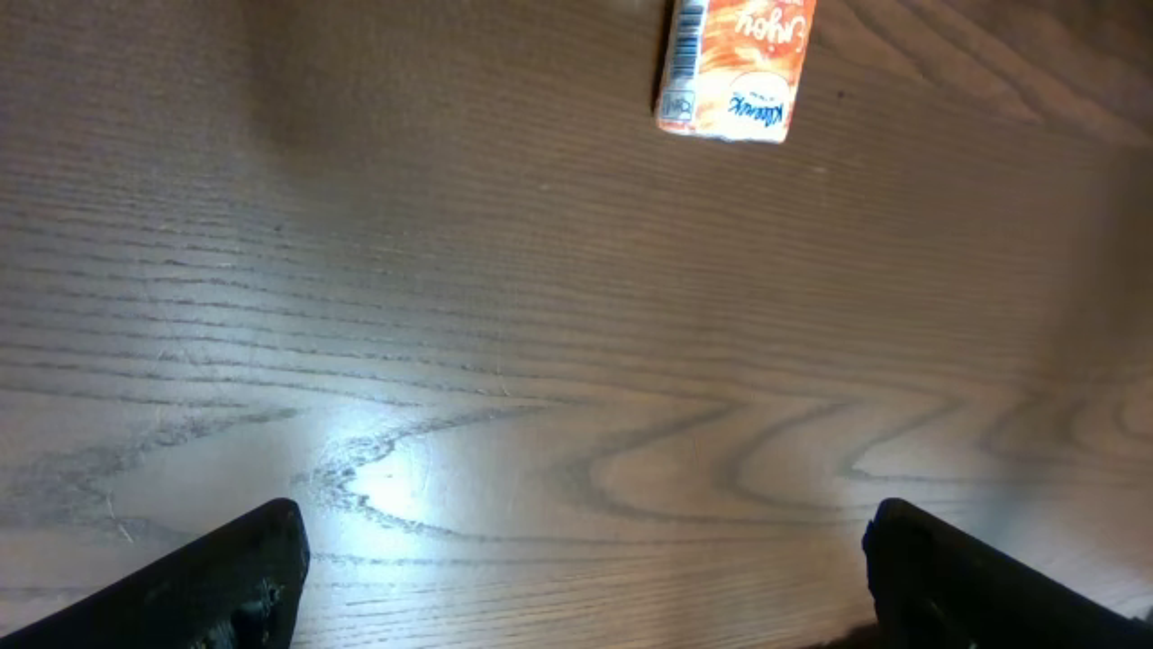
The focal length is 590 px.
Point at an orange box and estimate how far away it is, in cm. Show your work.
Location: (739, 38)
Opposite edges: (666, 52), (799, 77)
Apparent size = sqrt((799 - 666)^2 + (77 - 52)^2) = 135 px
Physical size: about 5.3 cm
Depth = focal length * physical size / apparent size = 590 * 5.3 / 135 = 23.2 cm
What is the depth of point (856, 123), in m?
0.30
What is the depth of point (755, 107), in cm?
23.0
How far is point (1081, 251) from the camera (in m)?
0.42
